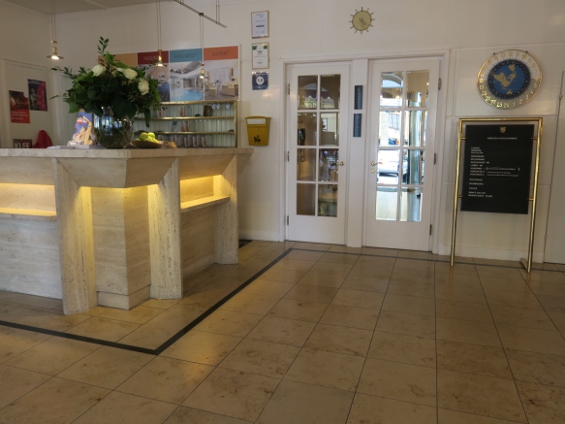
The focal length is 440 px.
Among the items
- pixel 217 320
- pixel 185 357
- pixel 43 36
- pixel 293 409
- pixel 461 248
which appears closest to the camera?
pixel 293 409

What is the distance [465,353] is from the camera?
2788mm

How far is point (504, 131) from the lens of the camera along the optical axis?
4.65 m

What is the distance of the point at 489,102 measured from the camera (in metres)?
4.82

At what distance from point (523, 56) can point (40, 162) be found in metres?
4.75

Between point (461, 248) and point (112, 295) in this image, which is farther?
point (461, 248)

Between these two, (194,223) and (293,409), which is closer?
(293,409)

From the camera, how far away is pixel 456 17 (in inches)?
190

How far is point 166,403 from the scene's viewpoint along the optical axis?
223 cm

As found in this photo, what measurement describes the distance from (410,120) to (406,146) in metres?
0.31

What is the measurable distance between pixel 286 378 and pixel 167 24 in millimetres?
5082

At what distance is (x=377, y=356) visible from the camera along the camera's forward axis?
2.73m

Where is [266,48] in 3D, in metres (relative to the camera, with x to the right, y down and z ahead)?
(-0.21, -2.06, 5.51)

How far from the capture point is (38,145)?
20.1 feet

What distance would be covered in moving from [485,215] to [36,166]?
452 cm

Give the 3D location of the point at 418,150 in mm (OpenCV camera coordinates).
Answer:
(1605, -723, 5216)

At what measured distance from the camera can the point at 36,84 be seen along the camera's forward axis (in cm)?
614

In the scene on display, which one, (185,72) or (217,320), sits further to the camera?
(185,72)

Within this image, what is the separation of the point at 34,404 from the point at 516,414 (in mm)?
2394

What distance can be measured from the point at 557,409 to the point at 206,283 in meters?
2.85

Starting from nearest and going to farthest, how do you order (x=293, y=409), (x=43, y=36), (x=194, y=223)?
1. (x=293, y=409)
2. (x=194, y=223)
3. (x=43, y=36)

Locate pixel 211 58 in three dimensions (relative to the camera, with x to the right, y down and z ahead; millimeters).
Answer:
(-927, -2004, 5731)

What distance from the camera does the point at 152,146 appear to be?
3.45 meters
